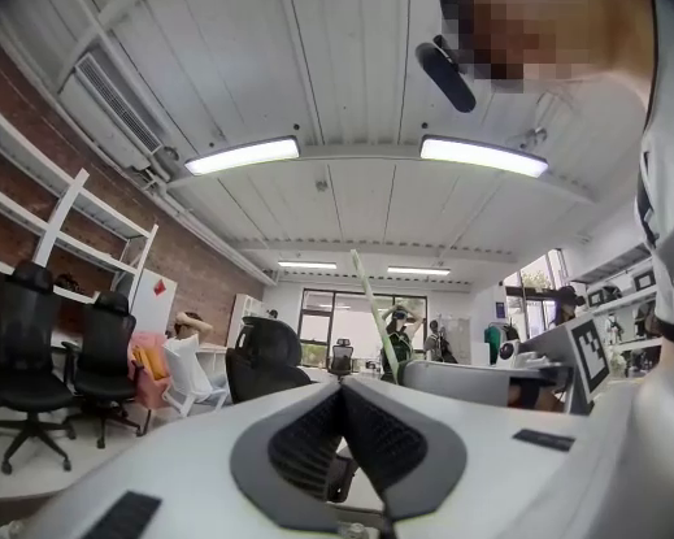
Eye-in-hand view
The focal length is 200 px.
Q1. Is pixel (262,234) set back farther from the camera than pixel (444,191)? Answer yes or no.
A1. Yes.

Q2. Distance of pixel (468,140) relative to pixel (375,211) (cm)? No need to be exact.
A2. ~144 centimeters.

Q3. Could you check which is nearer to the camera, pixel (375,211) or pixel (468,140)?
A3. Pixel (468,140).

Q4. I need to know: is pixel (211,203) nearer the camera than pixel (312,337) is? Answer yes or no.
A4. Yes.

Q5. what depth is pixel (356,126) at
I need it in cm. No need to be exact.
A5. ~148 centimeters.

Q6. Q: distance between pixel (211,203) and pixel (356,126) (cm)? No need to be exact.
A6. ~223 centimeters.

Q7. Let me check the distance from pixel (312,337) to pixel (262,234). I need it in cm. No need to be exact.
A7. ~232 centimeters.

